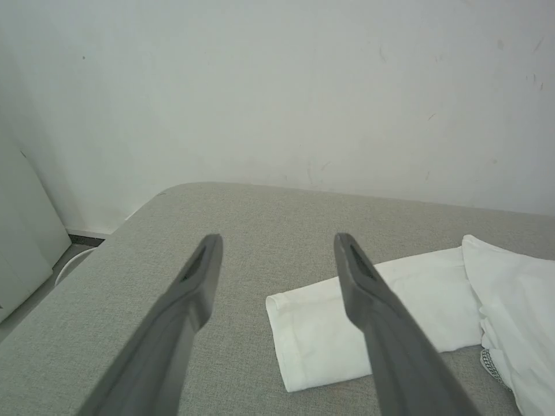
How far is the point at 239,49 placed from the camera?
0.556 m

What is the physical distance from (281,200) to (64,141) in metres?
0.670

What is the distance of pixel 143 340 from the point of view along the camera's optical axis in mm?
65

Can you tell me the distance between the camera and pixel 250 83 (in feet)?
1.931

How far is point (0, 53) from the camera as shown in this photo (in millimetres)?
660

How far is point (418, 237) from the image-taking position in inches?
15.21

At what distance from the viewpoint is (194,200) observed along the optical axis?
515 millimetres

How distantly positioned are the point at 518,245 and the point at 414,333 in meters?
0.431

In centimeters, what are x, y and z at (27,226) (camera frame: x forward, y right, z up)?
(76.8, -67.2, -5.1)

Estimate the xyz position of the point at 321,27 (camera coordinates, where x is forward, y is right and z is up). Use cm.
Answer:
(50.5, 7.9, 33.0)

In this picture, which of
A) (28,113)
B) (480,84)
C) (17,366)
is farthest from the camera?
(28,113)

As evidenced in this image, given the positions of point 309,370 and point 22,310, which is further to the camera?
point 22,310

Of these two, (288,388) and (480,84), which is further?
(480,84)

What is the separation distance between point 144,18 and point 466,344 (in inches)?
29.03

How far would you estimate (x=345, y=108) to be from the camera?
0.575 metres

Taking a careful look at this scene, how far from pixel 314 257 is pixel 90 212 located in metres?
0.840

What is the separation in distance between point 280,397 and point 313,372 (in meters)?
0.033

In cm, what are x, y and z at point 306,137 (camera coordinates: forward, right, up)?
(62.7, 6.3, 15.5)

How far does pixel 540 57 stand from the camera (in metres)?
0.450

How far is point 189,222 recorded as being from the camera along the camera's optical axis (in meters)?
0.448

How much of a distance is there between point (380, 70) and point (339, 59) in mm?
80

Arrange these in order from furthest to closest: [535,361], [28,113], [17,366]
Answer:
[28,113], [17,366], [535,361]

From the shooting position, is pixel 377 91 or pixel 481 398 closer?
pixel 481 398
